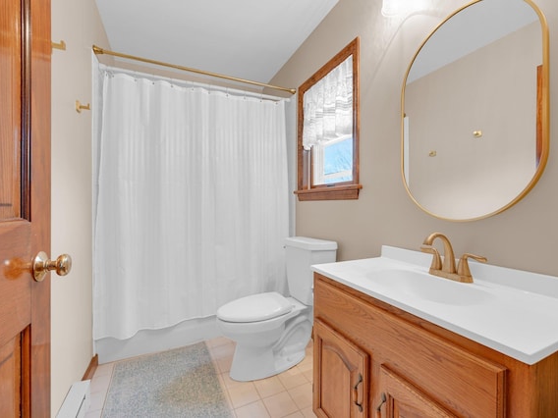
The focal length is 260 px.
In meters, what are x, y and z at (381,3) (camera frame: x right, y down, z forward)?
(0.55, -1.10, 1.41)

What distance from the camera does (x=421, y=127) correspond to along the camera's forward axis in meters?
1.21

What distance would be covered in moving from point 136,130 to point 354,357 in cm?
185

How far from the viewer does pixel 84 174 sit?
156 centimetres

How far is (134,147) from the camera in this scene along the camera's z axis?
5.89 feet

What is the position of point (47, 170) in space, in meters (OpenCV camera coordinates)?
(-0.55, -0.09, 0.63)

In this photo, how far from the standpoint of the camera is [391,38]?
4.44ft

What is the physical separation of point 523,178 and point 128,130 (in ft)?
6.81

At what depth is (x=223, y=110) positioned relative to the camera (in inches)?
81.3

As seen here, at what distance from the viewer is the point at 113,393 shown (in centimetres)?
150

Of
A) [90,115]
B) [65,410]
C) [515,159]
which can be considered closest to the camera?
[515,159]

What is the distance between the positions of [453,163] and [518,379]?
81cm

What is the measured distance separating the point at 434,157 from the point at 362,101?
0.59 meters

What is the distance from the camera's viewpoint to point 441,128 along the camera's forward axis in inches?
44.5

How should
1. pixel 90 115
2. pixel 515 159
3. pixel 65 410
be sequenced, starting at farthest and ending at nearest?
pixel 90 115 → pixel 65 410 → pixel 515 159

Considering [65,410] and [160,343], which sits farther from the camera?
[160,343]

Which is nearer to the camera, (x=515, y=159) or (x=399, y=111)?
(x=515, y=159)

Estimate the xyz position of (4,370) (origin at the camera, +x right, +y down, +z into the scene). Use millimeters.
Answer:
(-471, 277, 455)

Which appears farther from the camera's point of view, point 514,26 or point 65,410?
point 65,410

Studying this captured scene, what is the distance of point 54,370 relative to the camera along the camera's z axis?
1142 millimetres

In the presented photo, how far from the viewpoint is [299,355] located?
1.81 meters

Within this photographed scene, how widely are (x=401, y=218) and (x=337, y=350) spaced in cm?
69

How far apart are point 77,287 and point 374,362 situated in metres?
1.53
